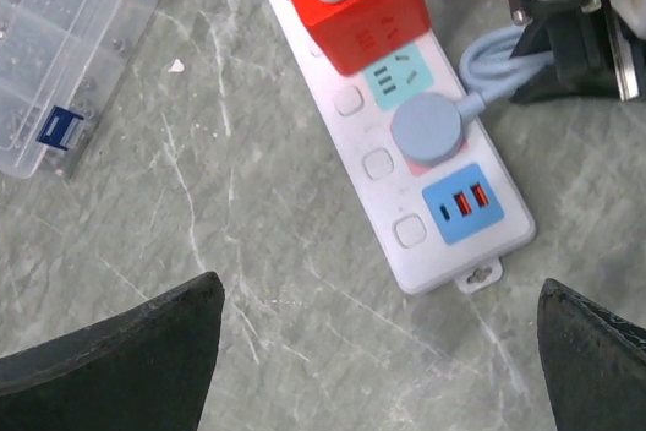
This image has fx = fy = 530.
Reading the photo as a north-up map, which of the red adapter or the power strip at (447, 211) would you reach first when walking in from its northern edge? the red adapter
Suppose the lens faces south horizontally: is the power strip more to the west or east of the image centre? west
